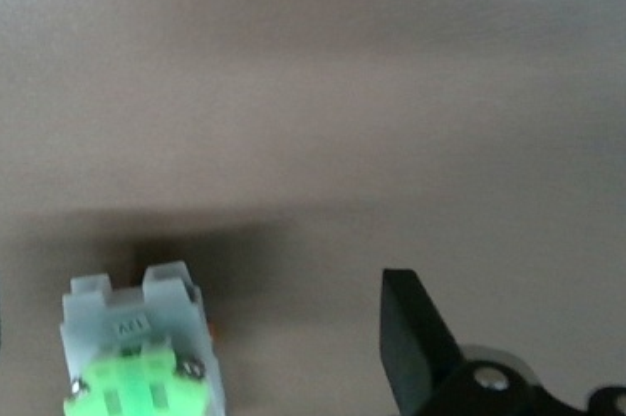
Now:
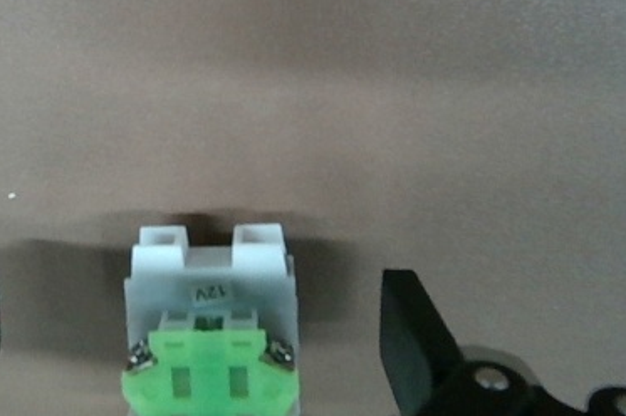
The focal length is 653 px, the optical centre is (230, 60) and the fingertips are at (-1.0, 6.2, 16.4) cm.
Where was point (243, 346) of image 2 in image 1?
[158, 367]
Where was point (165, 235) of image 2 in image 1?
[89, 284]
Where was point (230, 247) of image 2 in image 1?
[141, 286]
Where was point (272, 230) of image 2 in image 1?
[177, 267]
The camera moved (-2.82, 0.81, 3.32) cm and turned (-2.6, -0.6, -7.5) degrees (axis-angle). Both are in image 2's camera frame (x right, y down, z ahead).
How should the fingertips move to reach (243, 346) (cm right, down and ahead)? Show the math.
In image 1: (158, 367)
Lens distortion: small
With the camera's turn undone = (158, 367) rotated by (2.6, 0.6, 7.5) degrees = (130, 320)
Parallax in x = 130 - 243 = -113 px
Pixels from centre = 130 - 230 = -100 px
Depth = (focal length · move right - pixels from centre · move ahead) / parallax = (653 · (-2.82) - (-100) · 3.32) / (-113) = (-1841.46 - (-332)) / (-113) = -1509.46 / (-113) = 13.4 cm
Right of the camera = (x - centre x) · depth / focal length = (243 - 230) · 13.4 / 653 = 0.3 cm
Down from the camera = (y - centre y) · depth / focal length = (346 - 60) · 13.4 / 653 = 5.9 cm
From the fingertips = (right, down, depth) - fingertips = (0.3, 5.9, 13.4) - (-1.0, 6.2, 16.4) = (1.3, -0.3, -3.0) cm
Between the fingers? maybe
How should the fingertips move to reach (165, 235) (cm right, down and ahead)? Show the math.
In image 1: (89, 284)
Lens distortion: small
With the camera's turn undone = (89, 284) rotated by (2.6, 0.6, 7.5) degrees = (72, 232)
Parallax in x = 72 - 165 = -93 px
Pixels from centre = 72 - 230 = -158 px
Depth = (focal length · move right - pixels from centre · move ahead) / parallax = (653 · (-2.82) - (-158) · 3.32) / (-93) = (-1841.46 - (-524.56)) / (-93) = -1316.9 / (-93) = 14.2 cm
Right of the camera = (x - centre x) · depth / focal length = (165 - 230) · 14.2 / 653 = -1.4 cm
Down from the camera = (y - centre y) · depth / focal length = (235 - 60) · 14.2 / 653 = 3.8 cm
From the fingertips = (right, down, depth) - fingertips = (-1.4, 3.8, 14.2) - (-1.0, 6.2, 16.4) = (-0.4, -2.4, -2.2) cm
Between the fingers? no
